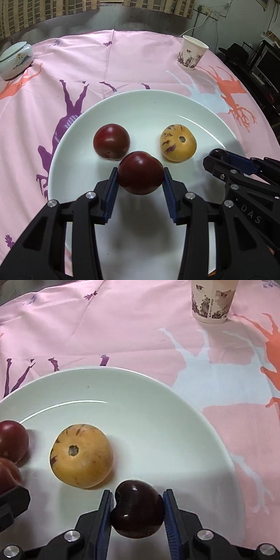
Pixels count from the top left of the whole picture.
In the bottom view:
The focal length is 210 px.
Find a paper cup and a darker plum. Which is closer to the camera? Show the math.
Paper cup: pixel (212, 291), depth: about 19.8 cm
Darker plum: pixel (139, 508), depth: about 10.6 cm
Comparison: 10.6 < 19.8
Closer to the camera: darker plum
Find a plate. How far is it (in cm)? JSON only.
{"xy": [142, 401], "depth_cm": 16.6}
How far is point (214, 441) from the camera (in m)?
0.130
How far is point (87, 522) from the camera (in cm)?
9.0
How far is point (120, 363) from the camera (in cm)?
22.1
